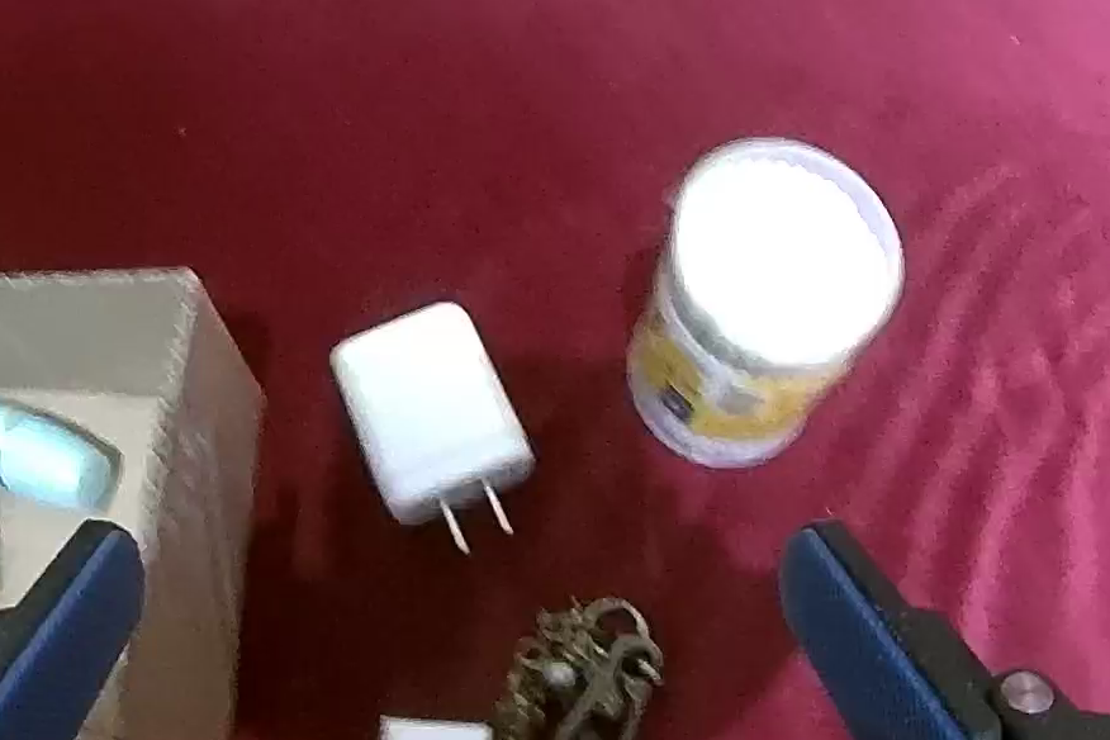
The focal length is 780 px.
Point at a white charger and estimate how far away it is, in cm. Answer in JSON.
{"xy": [428, 408], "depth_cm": 20.9}
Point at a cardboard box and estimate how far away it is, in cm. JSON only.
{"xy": [133, 357], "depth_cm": 21.4}
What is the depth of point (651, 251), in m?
0.26
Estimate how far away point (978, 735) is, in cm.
5.7
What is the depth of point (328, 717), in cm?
18.8
